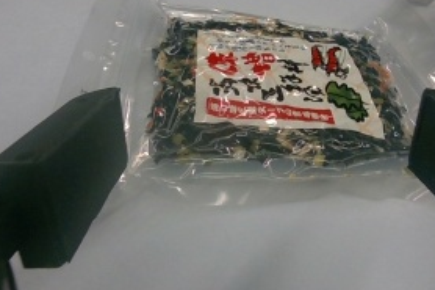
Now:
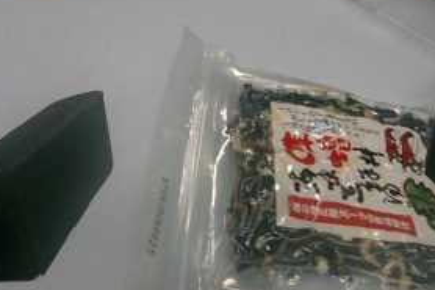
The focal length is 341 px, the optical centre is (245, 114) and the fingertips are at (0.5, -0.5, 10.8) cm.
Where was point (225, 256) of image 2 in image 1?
[144, 151]
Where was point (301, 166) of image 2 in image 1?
[222, 76]
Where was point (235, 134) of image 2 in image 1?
[160, 56]
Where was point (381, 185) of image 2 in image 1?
[302, 87]
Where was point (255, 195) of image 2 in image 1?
[175, 101]
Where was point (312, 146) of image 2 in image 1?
[236, 61]
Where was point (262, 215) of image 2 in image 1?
[181, 116]
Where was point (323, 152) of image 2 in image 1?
[246, 65]
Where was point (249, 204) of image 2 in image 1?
[169, 109]
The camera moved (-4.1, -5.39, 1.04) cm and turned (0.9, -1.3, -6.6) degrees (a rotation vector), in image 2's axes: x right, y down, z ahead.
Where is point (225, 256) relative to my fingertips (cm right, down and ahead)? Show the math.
Match in image 1: (144, 151)
Lens distortion: small
Corrected for the turn = (144, 151) rotated by (-0.9, 1.3, 6.6) degrees = (148, 145)
Shift in y = 145 - 256 = -111 px
Pixels from centre = 145 - 114 = 31 px
Depth = (focal length * move down - pixels from centre * move ahead) / shift = (341 * (-5.39) - 31 * 1.04) / (-111) = (-1837.99 - 32.24) / (-111) = -1870.23 / (-111) = 16.8 cm
Right of the camera = (x - centre x) * depth / focal length = (225 - 245) * 16.8 / 341 = -1.0 cm
Down from the camera = (y - centre y) * depth / focal length = (256 - 114) * 16.8 / 341 = 7.0 cm
From the fingertips = (right, down, depth) - fingertips = (-1.0, 7.0, 16.8) - (0.5, -0.5, 10.8) = (-1.5, 7.5, 6.0) cm
Between the fingers? no
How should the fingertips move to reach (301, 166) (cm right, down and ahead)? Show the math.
Match in image 1: (222, 76)
Lens distortion: small
Corrected for the turn = (222, 76) rotated by (-0.9, 1.3, 6.6) degrees = (234, 80)
Shift in y = 80 - 166 = -86 px
Pixels from centre = 80 - 114 = -34 px
Depth = (focal length * move down - pixels from centre * move ahead) / shift = (341 * (-5.39) - (-34) * 1.04) / (-86) = (-1837.99 - (-35.36)) / (-86) = -1802.63 / (-86) = 21.0 cm
Right of the camera = (x - centre x) * depth / focal length = (301 - 245) * 21.0 / 341 = 3.4 cm
Down from the camera = (y - centre y) * depth / focal length = (166 - 114) * 21.0 / 341 = 3.2 cm
From the fingertips = (right, down, depth) - fingertips = (3.4, 3.2, 21.0) - (0.5, -0.5, 10.8) = (2.9, 3.7, 10.2) cm
Between the fingers? no
